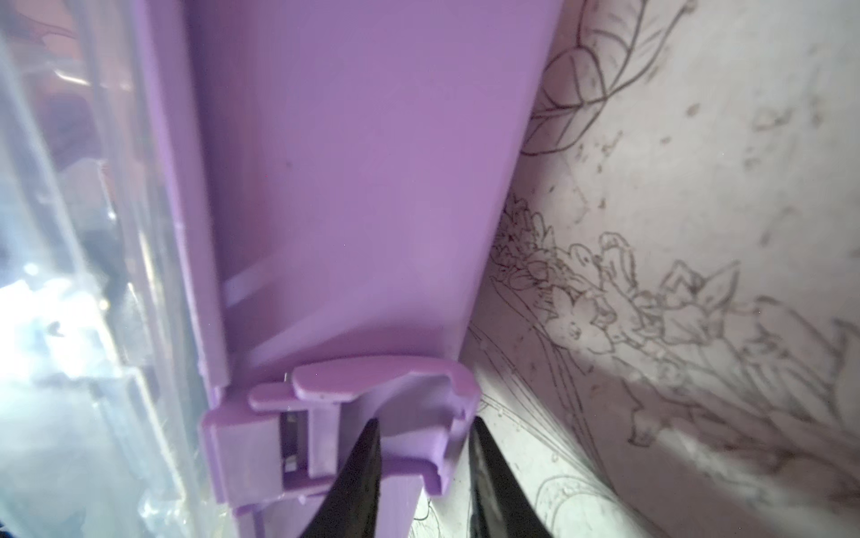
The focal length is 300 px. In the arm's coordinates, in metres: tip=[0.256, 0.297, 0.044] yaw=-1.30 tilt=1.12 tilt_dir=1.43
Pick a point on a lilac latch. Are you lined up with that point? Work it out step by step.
Lilac latch: at (371, 378)
Spot straight below the gripper: (424, 436)
Gap right in the picture: about 0.007 m (measured parallel to the ground, though from here the point appears left of the landing spot)
Gap up in the picture: about 0.025 m
Picture right, in the arm's axes = (cos(yaw), sin(yaw)) = (cos(-1.30), sin(-1.30)) = (0.267, -0.964)
Picture up, in the arm's axes = (-sin(yaw), cos(yaw)) = (0.964, 0.267)
Move = gap right * picture right + gap up * picture up = 0.007 * (0.267, -0.964) + 0.025 * (0.964, 0.267) = (0.026, 0.000) m
Goal = tip + move = (0.256, 0.297) + (0.026, 0.000) = (0.282, 0.297) m
Distance to move = sqrt(0.026^2 + 0.000^2) = 0.026 m
Lined up (within 0.02 m)? 0.026 >= 0.02, so no
